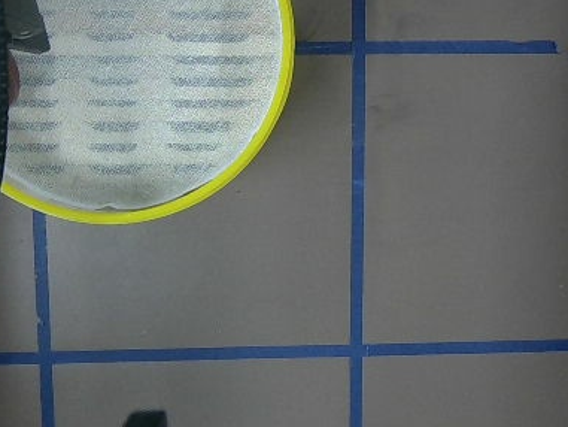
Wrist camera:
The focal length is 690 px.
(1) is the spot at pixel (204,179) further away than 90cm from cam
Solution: nope
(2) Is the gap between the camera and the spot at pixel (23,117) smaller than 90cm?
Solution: yep
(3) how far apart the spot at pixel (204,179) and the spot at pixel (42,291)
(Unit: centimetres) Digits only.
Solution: 18.8
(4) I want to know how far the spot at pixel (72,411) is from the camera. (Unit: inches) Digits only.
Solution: 22.4
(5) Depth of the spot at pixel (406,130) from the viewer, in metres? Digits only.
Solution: 0.523
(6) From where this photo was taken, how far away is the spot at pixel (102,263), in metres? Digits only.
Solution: 0.545
